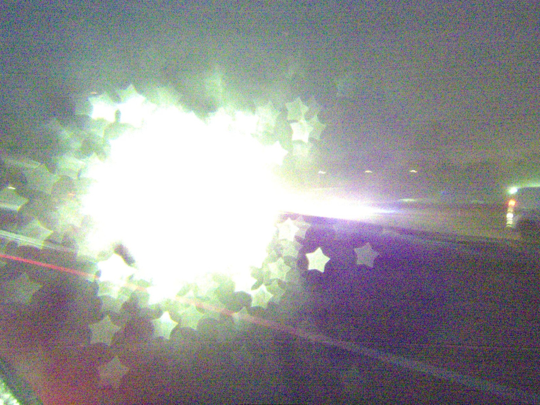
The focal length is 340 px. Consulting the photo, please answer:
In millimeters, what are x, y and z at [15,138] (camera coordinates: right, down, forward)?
(-34452, -8462, 45849)

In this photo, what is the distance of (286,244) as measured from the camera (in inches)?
380

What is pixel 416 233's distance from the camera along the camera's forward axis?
8.73m

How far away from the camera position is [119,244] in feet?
36.9

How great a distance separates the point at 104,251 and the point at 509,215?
43.6 ft

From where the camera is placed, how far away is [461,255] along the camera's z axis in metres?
7.51

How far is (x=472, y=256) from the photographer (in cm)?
754

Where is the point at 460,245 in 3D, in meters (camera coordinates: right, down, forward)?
(4.15, 0.90, 7.29)

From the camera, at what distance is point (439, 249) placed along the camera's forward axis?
332 inches

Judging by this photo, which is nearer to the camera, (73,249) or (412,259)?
(412,259)

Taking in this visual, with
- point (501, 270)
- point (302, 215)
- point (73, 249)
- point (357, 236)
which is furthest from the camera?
point (302, 215)

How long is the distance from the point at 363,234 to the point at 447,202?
22.7m

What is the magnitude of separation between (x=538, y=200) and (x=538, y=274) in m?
6.57

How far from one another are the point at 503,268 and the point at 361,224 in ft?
16.1

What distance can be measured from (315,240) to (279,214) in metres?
6.12

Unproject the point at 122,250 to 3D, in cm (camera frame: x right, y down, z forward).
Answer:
(-443, 140, 1019)

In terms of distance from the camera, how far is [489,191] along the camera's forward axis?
41.0 ft

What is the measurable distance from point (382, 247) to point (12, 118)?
5263 centimetres

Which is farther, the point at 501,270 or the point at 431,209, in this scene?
the point at 431,209

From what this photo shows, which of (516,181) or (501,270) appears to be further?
(516,181)

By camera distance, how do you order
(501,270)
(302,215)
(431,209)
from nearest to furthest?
(501,270) → (302,215) → (431,209)

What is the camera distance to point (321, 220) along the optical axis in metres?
12.9

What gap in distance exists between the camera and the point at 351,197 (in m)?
66.6
